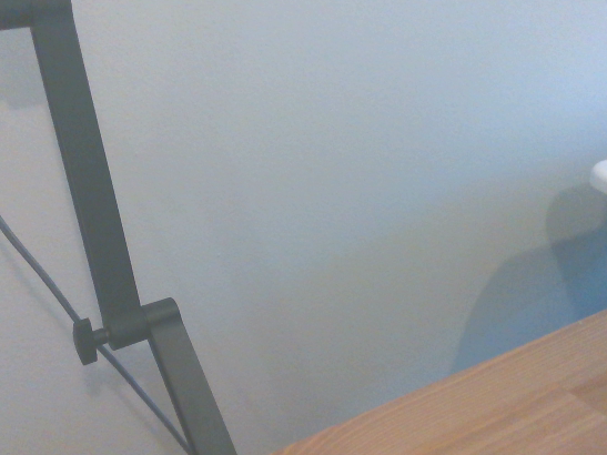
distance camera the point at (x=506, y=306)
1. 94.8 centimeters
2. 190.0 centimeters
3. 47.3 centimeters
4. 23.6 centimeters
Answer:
1
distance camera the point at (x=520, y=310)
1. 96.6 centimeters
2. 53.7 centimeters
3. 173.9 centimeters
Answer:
1
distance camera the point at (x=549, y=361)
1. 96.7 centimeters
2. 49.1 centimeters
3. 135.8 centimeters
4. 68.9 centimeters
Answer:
2
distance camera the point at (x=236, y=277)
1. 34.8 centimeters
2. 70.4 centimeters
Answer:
2
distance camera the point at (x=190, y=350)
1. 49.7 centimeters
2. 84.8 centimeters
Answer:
1
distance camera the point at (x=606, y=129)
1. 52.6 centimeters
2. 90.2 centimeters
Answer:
2
